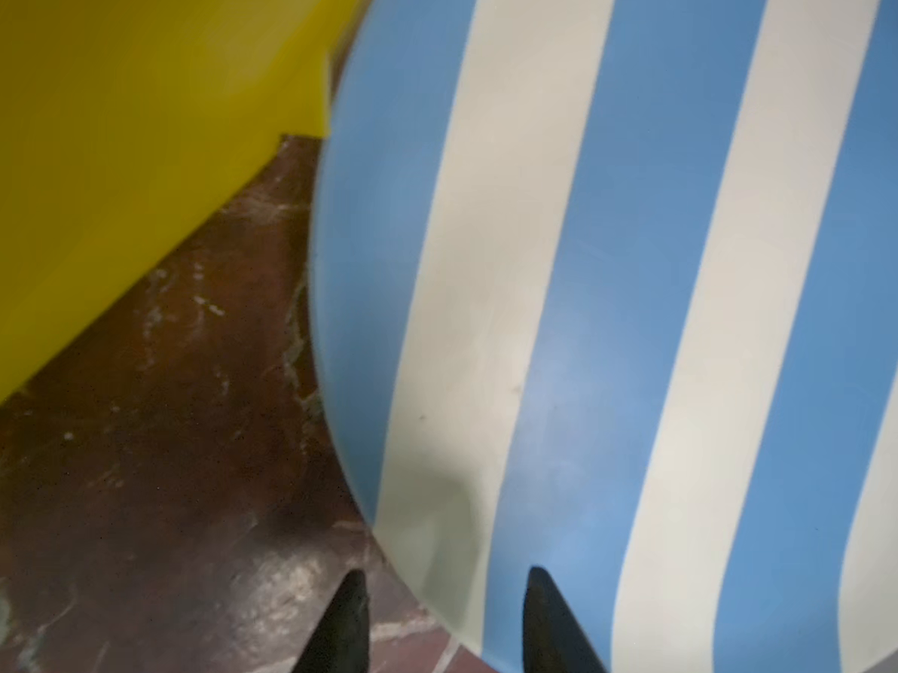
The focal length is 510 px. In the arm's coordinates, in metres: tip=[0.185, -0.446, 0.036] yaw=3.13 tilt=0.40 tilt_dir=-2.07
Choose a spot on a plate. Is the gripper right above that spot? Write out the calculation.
Plate: at (701, 242)
Where the gripper would land: (426, 542)
Gap right in the image ≈ 0.062 m
Gap up in the image ≈ 0.061 m
Image right, in the arm's axes = (cos(yaw), sin(yaw)) = (cos(3.13), sin(3.13)) = (-1.000, 0.012)
Image up, in the arm's axes = (-sin(yaw), cos(yaw)) = (-0.012, -1.000)
Move = gap right × image right + gap up × image up = 0.062 × (-1.000, 0.012) + 0.061 × (-0.012, -1.000) = (-0.063, -0.060) m
Target = tip + move = (0.185, -0.446) + (-0.063, -0.060) = (0.122, -0.506) m
Length of the move = √((-0.063)² + (-0.060)²) = 0.087 m
Lined up (within 0.02 m)? 0.087 ≥ 0.02, so no
